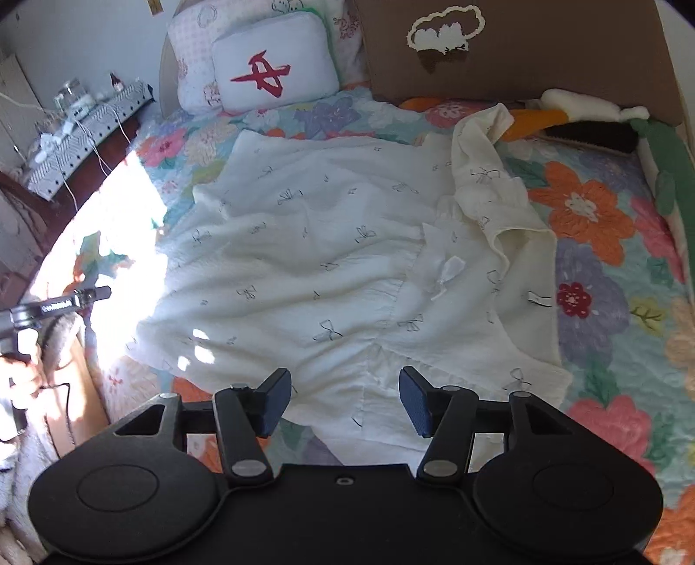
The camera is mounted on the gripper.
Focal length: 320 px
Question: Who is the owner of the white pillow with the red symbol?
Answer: The owner of the pillow cannot be determined from the photo.

Question: What's the depth to the point at (172, 541)? Roughly is fine. Answer in a sentence.
Answer: That's 3 centimeters.

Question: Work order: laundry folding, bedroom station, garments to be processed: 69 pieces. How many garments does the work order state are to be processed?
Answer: 69 pieces

Question: At what distance from the camera does the white garment seen at (330, 270) appear? Roughly is fine. Tell me briefly.
Answer: About 38 centimeters.

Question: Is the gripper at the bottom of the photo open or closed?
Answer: The gripper is open.

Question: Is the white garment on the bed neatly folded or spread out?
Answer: Spread out

Question: When you look at this photo, can you tell me which of the two, the point at (299, 192) or the point at (179, 310), is positioned farther away from the camera that took it? Answer in a sentence.
Answer: The point at (299, 192) is further away.

